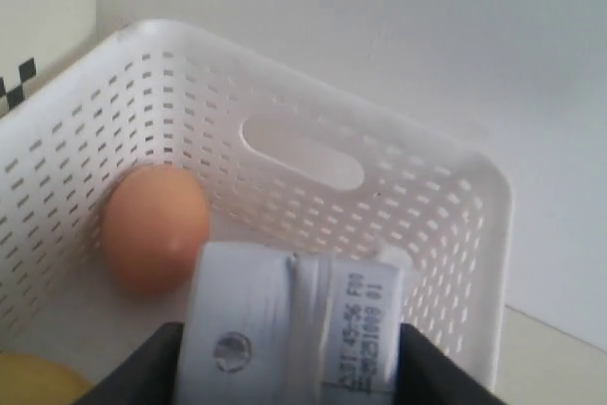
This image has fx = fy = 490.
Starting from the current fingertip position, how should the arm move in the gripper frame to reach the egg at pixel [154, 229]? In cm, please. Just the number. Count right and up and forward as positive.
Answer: [-5.1, 0.4, 7.7]
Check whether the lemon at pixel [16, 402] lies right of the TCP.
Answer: no
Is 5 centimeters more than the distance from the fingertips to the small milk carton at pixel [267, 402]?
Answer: yes
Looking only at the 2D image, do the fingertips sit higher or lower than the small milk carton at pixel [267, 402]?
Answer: higher
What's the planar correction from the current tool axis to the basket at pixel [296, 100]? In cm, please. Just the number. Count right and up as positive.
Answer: [0.4, 5.1]
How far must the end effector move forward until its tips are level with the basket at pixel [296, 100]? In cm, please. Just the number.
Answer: 8.5
